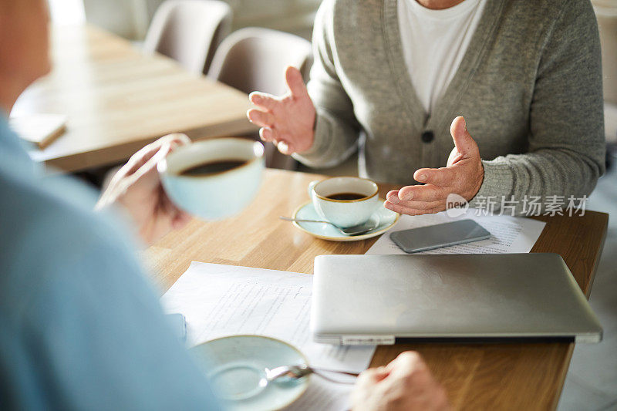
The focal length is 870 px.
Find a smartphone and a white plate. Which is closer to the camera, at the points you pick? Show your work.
Smartphone: pixel (439, 236), depth ≈ 113.8 cm
White plate: pixel (250, 369), depth ≈ 89.8 cm
Depths: 89.8 < 113.8
Closer to the camera: white plate
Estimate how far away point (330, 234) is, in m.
1.17
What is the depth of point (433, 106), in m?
1.39
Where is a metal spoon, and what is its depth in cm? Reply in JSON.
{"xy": [342, 230], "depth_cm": 117.0}
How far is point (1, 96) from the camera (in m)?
0.77
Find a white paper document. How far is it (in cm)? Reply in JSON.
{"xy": [255, 311], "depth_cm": 100.8}
